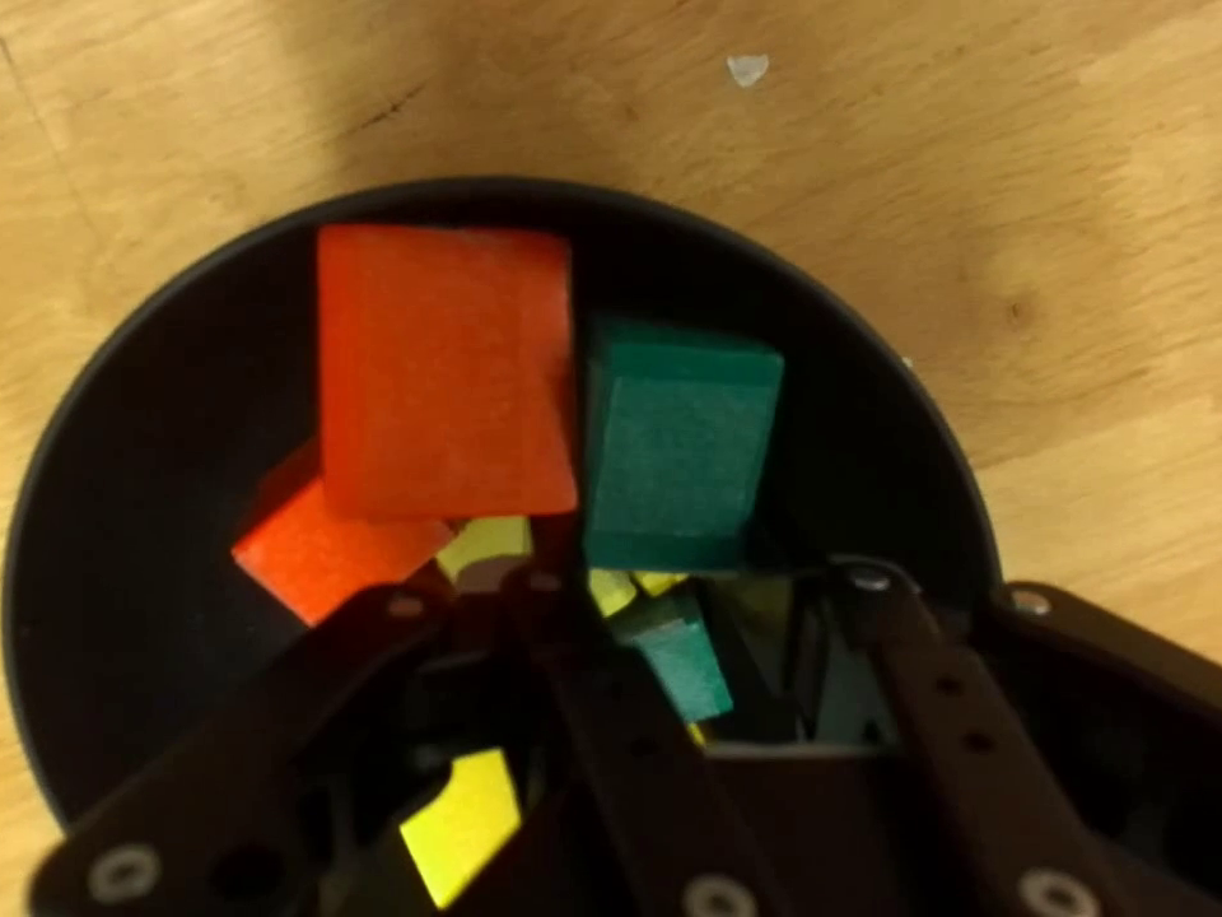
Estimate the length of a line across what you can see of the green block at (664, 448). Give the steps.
Real size ≈ 3.0 cm
Edges: (586, 442), (765, 456)
Size in pixels = √((765 − 586)² + (456 − 442)²) = 180 px
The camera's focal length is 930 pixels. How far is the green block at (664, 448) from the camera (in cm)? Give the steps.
Distance from the camera = focal length × real size / size in pixels = 930 × 3.0 / 180 = 15.5 cm
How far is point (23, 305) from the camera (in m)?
0.213
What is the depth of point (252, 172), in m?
0.201
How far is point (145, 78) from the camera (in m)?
0.197
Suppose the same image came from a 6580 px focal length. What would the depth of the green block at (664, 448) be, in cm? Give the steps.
Distance from the camera = focal length × real size / size in pixels = 6580 × 3.0 / 180 = 109.7 cm
